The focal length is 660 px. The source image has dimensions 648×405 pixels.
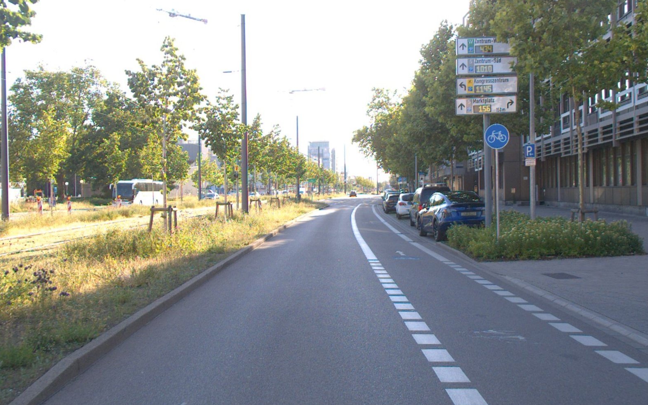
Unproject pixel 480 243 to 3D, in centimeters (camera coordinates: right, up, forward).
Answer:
(393, -99, 1659)

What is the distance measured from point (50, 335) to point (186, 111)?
10927mm

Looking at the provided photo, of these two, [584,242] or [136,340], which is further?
[584,242]

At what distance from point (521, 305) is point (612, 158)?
30.2 meters

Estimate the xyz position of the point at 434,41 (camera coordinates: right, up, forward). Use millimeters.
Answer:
(6345, 8799, 37648)

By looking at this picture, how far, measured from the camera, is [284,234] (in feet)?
79.9

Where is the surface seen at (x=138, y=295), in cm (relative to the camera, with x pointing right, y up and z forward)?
(-249, -119, 899)

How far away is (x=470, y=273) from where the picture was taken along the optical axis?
12.8 m

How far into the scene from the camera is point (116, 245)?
16.1 m

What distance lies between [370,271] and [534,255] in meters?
5.14

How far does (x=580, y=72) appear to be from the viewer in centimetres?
1804

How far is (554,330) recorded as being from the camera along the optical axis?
729 cm

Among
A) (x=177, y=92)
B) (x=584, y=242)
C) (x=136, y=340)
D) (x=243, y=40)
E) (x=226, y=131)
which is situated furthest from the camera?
(x=243, y=40)

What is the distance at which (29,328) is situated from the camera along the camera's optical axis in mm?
7206

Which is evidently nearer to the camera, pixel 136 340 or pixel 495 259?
pixel 136 340

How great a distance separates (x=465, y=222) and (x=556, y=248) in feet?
18.6

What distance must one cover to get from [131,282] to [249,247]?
6.91 metres

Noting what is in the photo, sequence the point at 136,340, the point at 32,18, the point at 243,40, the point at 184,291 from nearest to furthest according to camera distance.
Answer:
1. the point at 136,340
2. the point at 32,18
3. the point at 184,291
4. the point at 243,40

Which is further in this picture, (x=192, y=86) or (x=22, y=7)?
(x=192, y=86)

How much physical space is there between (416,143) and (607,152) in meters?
10.5

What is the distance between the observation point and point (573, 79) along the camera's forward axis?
56.3 feet

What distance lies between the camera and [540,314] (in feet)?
27.7

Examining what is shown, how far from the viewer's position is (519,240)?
1608 cm
